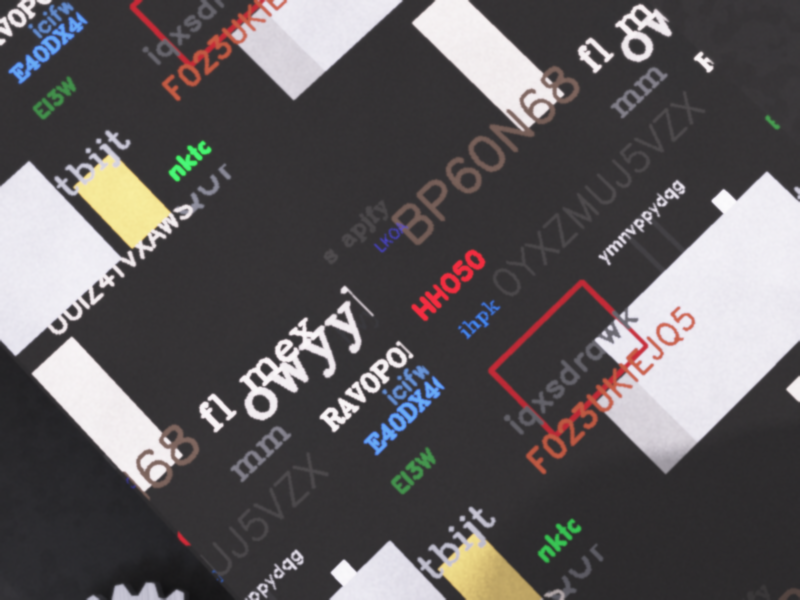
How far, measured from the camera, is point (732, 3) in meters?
0.360

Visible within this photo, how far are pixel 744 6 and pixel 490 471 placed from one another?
0.457ft

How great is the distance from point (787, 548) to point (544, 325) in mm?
71

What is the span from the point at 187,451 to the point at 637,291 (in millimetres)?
105

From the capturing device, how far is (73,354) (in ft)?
1.036

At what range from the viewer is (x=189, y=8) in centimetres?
33.0

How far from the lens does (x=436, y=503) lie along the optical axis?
309 millimetres

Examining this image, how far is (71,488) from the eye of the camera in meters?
0.340

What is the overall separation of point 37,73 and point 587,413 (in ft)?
0.483

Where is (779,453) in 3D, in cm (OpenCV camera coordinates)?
(8.3, 3.3, 31.0)

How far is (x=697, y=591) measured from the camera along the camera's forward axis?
30.5cm

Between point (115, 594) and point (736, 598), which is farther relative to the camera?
point (115, 594)

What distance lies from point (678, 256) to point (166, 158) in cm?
11.8

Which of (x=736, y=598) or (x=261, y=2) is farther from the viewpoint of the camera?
(x=261, y=2)

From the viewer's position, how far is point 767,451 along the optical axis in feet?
1.018

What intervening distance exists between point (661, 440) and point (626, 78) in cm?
8.3

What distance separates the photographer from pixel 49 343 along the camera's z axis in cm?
31.6

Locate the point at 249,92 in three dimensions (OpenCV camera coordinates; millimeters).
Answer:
(-34, -47, 326)

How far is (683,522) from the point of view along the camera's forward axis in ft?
1.010

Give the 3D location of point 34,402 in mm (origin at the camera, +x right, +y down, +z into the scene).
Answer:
(-88, 25, 344)
